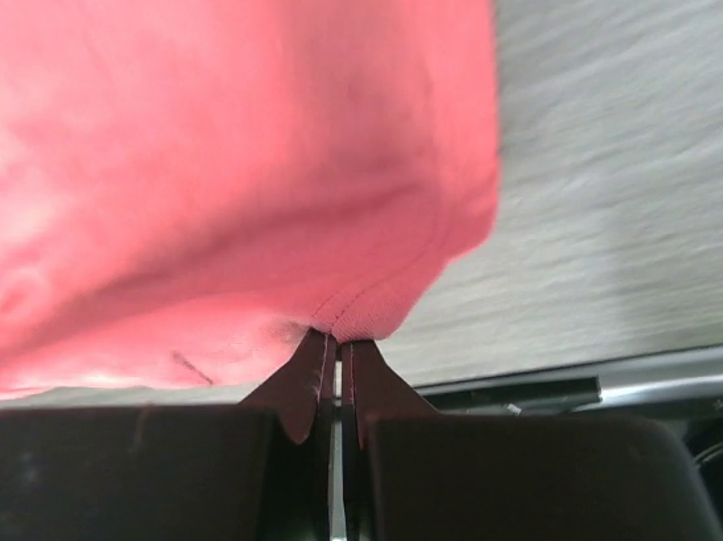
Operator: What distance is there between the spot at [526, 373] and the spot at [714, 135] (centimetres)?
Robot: 11.4 cm
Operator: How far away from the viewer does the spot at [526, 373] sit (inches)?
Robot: 8.8 in
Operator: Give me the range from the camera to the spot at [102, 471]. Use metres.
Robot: 0.032 m
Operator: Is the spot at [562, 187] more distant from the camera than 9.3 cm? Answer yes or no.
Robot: Yes
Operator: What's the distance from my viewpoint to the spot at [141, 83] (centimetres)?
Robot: 16.9 cm
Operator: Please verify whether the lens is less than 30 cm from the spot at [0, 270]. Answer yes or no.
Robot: Yes
